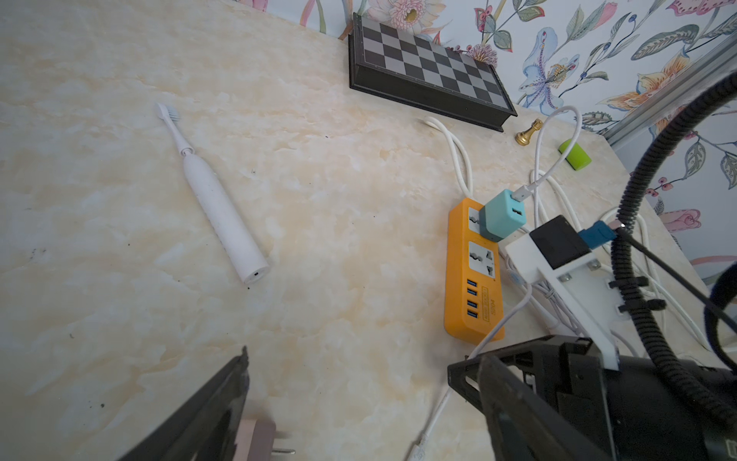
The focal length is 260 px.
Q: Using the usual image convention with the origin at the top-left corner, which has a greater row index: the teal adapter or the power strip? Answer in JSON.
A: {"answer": "the power strip"}
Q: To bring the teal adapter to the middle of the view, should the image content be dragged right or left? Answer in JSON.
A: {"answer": "left"}
